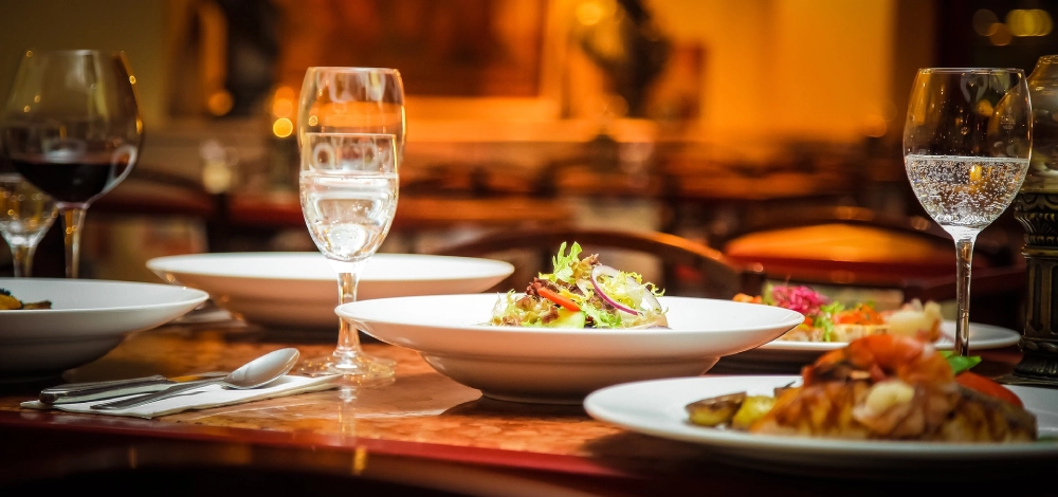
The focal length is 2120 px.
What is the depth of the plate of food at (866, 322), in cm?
148.1
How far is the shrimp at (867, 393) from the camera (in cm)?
107.0
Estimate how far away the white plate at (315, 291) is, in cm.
153.9
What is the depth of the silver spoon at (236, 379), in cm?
127.4
